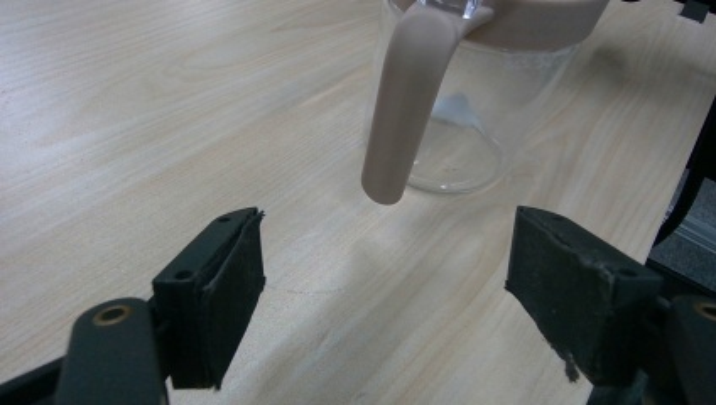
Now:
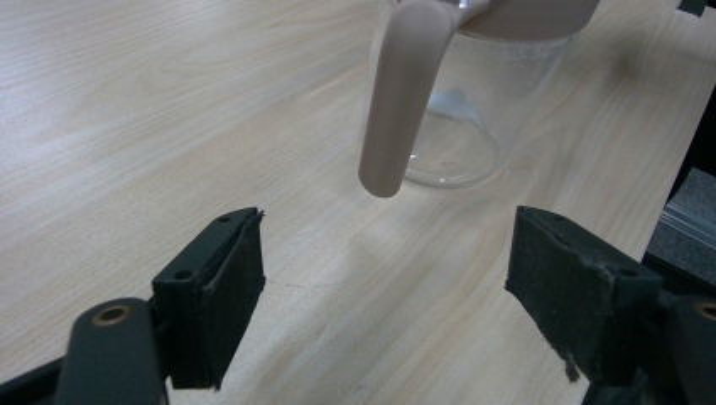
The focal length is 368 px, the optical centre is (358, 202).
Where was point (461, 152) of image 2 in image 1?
[464, 159]
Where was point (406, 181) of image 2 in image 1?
[408, 187]
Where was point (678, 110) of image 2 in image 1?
[679, 117]
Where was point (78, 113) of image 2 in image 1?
[82, 117]
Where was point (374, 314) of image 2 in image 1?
[375, 321]
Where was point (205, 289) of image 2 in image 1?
on the gripper
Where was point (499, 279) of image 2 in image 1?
[500, 285]
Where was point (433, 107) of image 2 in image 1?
[436, 113]
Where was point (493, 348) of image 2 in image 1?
[495, 356]
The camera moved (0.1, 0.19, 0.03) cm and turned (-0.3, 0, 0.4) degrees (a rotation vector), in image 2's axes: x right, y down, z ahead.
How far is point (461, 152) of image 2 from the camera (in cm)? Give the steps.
Same point in image 1: (464, 159)
Lens distortion: small
Corrected for the turn = (464, 159) rotated by (0.3, 0, -0.4) degrees = (464, 156)
Disparity in y = 156 − 152 = 4 px, too small to triangulate
Depth by eye ≈ 16.0 cm
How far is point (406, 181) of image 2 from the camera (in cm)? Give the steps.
Same point in image 1: (408, 187)
Lens distortion: small
Corrected for the turn = (408, 187) rotated by (0.3, 0, -0.4) degrees = (408, 185)
Disparity in y = 185 − 181 = 4 px, too small to triangulate
Depth by eye ≈ 18.0 cm
